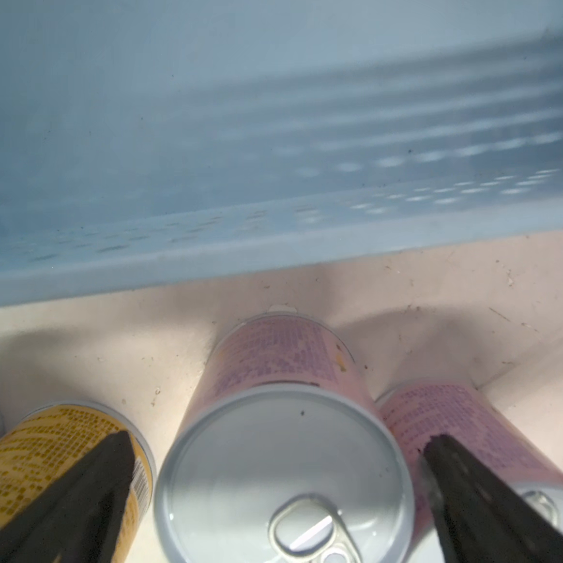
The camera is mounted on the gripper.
1. I want to know how far the pink can at 283,465 is from the camera.
93 millimeters from the camera.
2. how do i move the hand so it points straight at the pink can at 283,465, left/right and up/down
The offset is 0 millimeters right and 1 millimeter down.
